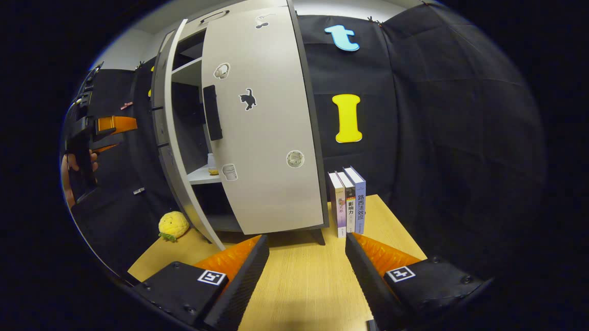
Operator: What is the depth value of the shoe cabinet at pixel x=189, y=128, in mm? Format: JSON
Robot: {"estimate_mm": 587}
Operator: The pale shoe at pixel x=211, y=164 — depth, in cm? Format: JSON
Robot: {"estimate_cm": 46.2}
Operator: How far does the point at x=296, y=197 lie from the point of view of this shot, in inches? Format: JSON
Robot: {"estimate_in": 16.6}
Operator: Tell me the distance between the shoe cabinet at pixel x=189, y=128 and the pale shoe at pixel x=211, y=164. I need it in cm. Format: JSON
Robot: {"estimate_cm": 29.1}
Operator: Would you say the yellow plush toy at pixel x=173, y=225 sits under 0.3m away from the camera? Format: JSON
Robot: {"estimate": false}
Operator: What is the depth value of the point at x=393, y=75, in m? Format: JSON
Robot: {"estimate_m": 0.716}
